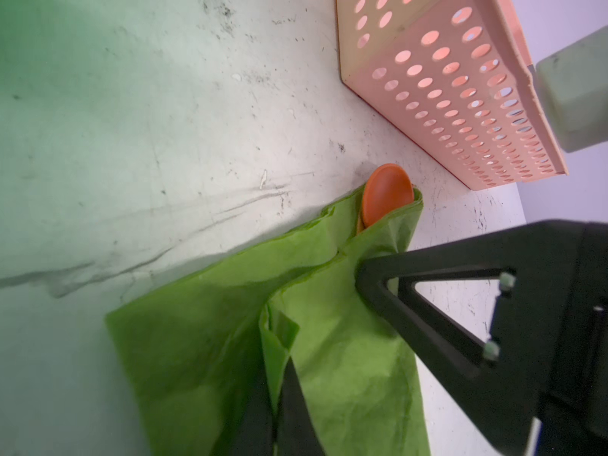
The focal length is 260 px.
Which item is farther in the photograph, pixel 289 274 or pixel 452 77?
pixel 452 77

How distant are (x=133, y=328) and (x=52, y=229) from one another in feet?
0.112

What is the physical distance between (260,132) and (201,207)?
50 mm

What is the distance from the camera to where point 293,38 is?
158 mm

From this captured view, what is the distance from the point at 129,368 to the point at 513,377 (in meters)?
0.114

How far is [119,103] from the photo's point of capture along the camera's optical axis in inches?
3.19

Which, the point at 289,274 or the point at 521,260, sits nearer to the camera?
the point at 521,260

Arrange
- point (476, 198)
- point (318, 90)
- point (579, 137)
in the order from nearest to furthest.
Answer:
point (579, 137) → point (318, 90) → point (476, 198)

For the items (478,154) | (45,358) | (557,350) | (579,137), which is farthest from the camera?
(478,154)

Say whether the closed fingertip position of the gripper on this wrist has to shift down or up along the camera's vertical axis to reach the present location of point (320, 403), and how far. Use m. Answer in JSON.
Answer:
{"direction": "down", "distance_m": 0.019}

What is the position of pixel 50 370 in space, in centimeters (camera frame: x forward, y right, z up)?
(5.8, -6.4, -3.4)

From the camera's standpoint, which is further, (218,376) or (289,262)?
(289,262)

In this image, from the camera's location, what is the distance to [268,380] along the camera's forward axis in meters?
0.079

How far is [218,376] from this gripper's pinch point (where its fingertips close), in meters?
0.021

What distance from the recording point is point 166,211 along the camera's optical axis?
85 mm

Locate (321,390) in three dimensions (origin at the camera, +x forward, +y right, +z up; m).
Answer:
(0.111, 0.007, -0.064)

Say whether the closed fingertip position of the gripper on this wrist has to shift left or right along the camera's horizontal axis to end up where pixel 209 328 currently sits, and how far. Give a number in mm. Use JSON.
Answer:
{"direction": "left", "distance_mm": 21}

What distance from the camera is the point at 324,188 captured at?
0.148 meters

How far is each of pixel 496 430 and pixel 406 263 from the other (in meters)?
0.059

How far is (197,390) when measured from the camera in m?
0.078

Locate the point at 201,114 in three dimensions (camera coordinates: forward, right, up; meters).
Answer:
(0.103, -0.043, 0.044)

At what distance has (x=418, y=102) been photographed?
20.0 centimetres

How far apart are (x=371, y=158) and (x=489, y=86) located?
0.085 metres

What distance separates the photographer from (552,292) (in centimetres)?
8.3

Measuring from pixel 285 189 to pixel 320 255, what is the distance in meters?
0.035

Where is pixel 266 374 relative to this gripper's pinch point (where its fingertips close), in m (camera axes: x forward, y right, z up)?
(-0.013, -0.001, 0.006)

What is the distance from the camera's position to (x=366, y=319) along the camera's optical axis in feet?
0.456
